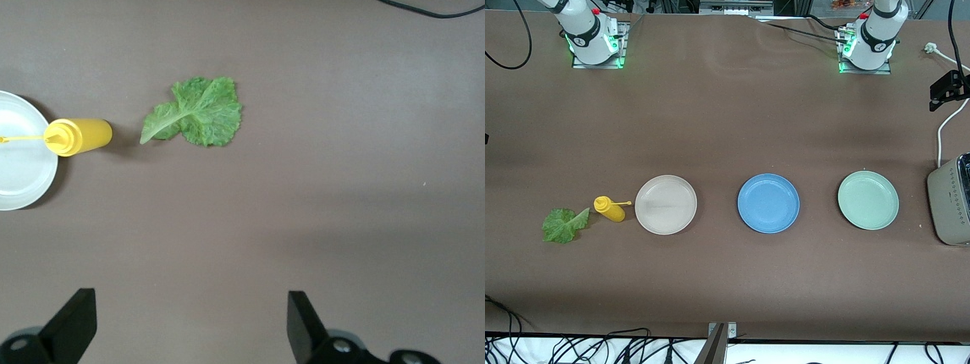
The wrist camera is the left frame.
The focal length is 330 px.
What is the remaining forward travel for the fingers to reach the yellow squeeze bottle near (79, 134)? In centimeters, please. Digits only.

26.7

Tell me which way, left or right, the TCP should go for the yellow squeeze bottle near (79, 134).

left

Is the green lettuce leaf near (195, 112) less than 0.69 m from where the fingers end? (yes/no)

yes

